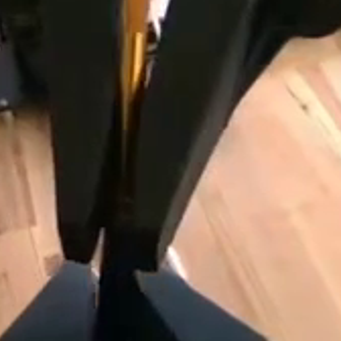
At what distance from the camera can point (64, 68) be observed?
9.1 cm

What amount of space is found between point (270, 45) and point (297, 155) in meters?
0.535

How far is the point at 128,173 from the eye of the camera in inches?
3.61

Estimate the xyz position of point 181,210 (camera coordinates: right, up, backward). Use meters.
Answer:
(0.001, -0.006, -0.098)

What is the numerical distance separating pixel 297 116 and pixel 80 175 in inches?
24.74

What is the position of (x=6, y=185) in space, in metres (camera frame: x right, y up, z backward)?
(-0.168, -0.016, -0.658)

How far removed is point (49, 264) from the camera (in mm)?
588

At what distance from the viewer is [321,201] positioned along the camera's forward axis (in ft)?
2.037

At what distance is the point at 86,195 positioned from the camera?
0.278 feet

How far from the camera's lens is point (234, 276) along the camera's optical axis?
570 mm

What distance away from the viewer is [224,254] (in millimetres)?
586

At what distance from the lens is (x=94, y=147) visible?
0.087m

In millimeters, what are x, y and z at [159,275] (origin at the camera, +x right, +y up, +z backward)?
(-2, -15, -98)

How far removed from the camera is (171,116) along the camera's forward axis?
8.9cm

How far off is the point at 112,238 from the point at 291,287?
1.602 ft

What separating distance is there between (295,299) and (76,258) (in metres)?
0.485
